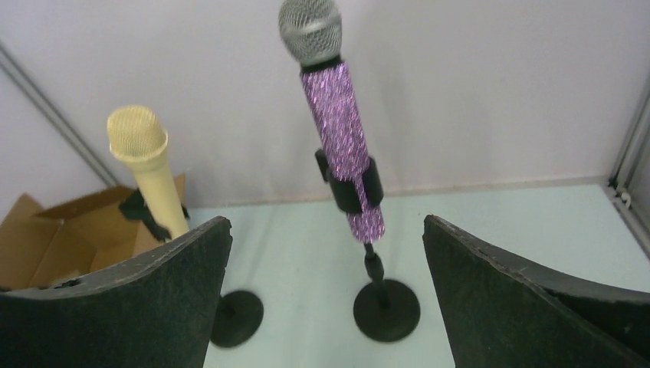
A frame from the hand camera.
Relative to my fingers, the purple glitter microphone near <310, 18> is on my left.
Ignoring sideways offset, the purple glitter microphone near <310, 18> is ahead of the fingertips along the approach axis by 16.3 centimeters.
